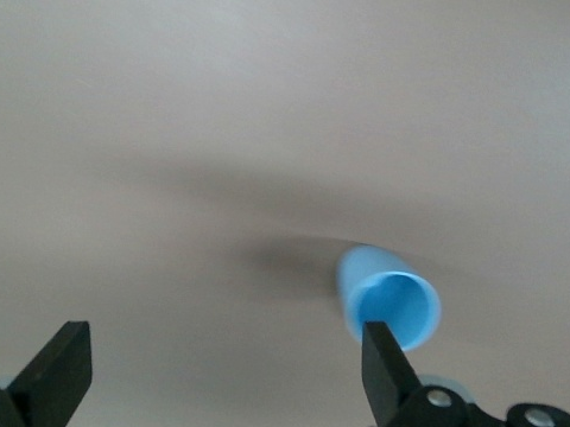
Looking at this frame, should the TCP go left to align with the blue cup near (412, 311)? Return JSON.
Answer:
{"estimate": false}
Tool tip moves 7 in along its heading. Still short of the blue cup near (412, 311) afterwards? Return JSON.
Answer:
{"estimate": true}
